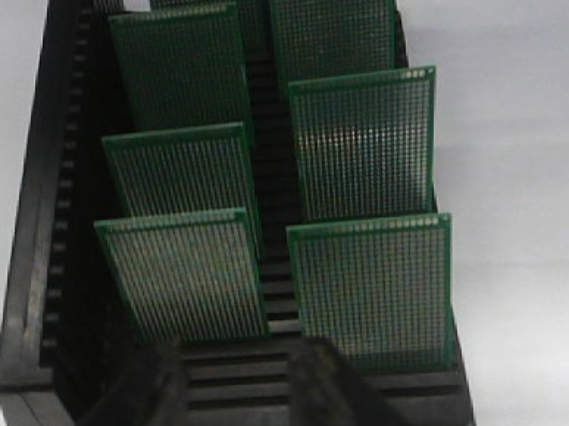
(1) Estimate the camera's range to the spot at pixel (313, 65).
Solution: 37.1 cm
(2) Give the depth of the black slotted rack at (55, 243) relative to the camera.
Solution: 26.8 cm
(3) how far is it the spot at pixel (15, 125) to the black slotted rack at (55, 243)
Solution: 16.6 cm
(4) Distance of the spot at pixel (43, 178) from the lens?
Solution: 28.1 cm
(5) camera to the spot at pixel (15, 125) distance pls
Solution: 40.6 cm
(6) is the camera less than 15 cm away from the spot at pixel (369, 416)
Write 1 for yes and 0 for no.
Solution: 1
